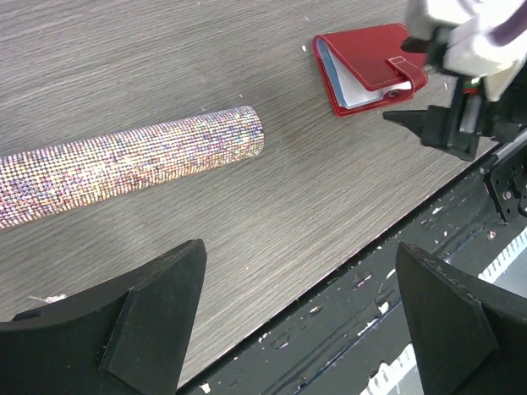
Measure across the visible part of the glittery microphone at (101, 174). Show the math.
True span ~ 3.7 cm
Edges: (92, 138), (108, 198)
Span in pixels = sqrt((108 - 92)**2 + (198 - 138)**2) = 62 px
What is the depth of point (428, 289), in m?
0.11
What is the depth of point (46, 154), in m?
0.20
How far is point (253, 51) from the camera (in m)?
0.31
